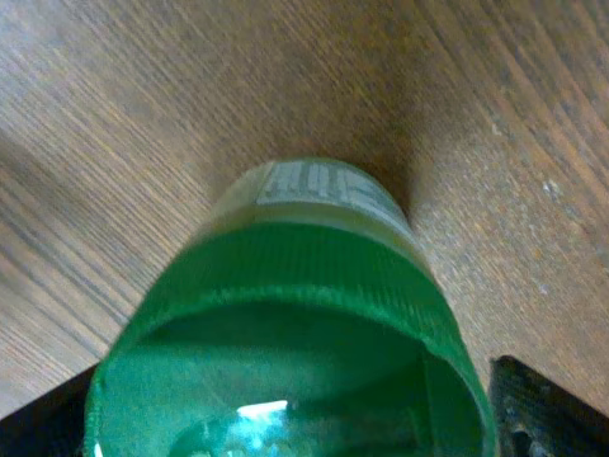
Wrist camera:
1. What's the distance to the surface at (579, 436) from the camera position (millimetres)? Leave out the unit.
63
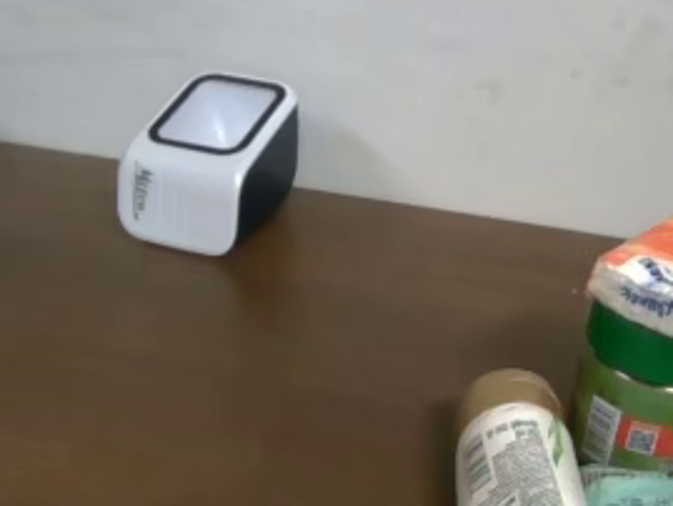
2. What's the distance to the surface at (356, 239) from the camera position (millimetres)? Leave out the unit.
584
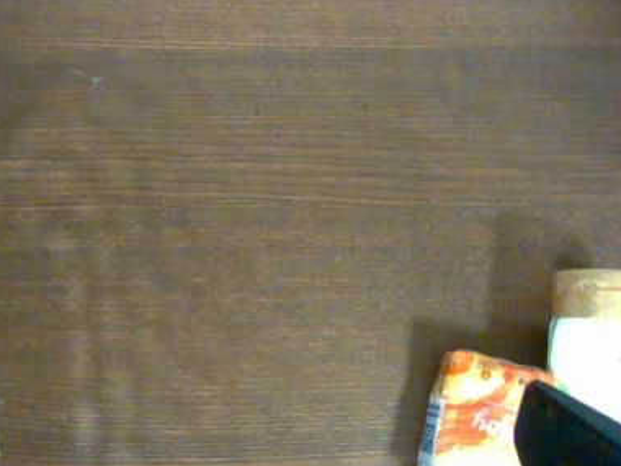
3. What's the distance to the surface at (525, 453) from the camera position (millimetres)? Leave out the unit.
95
